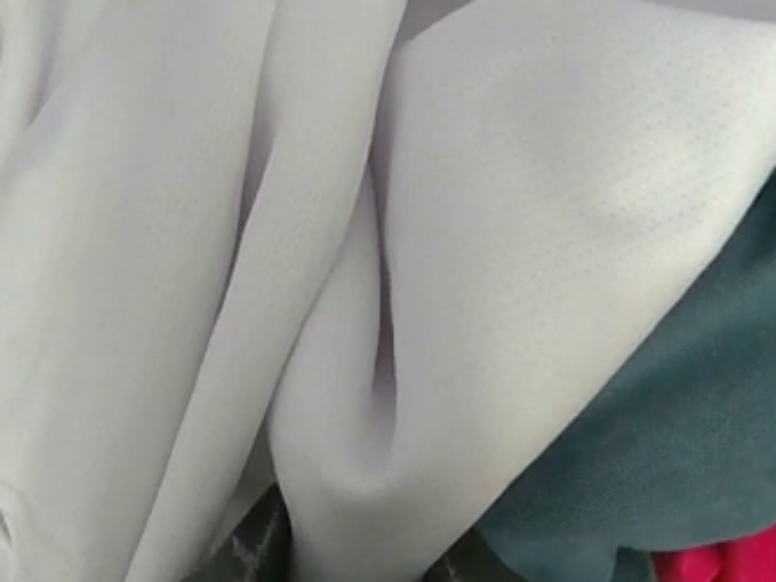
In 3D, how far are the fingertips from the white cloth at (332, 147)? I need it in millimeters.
The white cloth at (332, 147) is located 58 millimetres from the end effector's fingertips.
